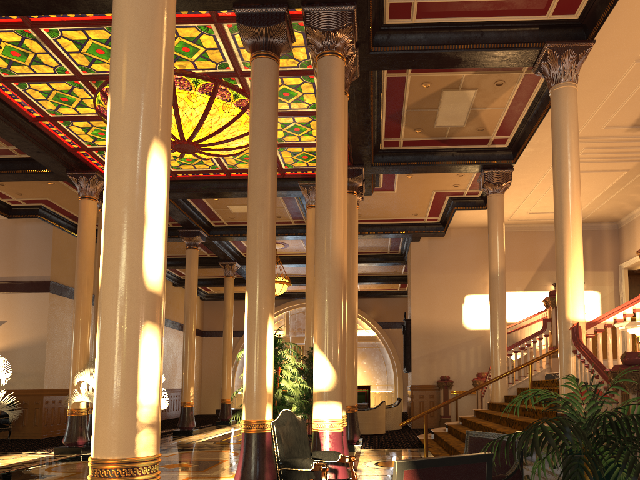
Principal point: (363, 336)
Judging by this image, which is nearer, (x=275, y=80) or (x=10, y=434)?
(x=275, y=80)

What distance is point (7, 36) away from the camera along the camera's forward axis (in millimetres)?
7531

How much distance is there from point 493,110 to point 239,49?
455 cm

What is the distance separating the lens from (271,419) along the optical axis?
251 inches

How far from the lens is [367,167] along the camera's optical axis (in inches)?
451

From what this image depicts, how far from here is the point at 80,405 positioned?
11.2 meters

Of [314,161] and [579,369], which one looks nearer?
[579,369]

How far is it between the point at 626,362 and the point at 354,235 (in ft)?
23.1

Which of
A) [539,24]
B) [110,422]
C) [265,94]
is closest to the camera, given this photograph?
[110,422]

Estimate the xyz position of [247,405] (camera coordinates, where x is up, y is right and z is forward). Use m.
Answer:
(-0.79, -1.33, 6.30)

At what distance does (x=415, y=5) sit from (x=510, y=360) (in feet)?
23.0

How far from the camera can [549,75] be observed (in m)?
7.56

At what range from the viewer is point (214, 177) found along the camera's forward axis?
12563mm

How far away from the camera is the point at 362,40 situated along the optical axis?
23.8 ft

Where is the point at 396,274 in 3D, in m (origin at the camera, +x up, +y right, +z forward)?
(2.72, 1.44, 23.82)

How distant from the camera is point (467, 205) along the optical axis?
561 inches

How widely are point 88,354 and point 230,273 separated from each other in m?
8.90

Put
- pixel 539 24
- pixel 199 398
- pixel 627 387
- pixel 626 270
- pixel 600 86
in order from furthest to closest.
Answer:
pixel 199 398, pixel 626 270, pixel 600 86, pixel 539 24, pixel 627 387

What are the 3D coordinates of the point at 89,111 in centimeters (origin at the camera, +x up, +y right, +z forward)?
(397, -488, 958)

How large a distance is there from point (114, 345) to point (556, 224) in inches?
242

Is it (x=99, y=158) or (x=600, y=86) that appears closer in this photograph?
(x=600, y=86)

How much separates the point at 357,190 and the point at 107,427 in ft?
31.1

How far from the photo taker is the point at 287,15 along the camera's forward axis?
262 inches
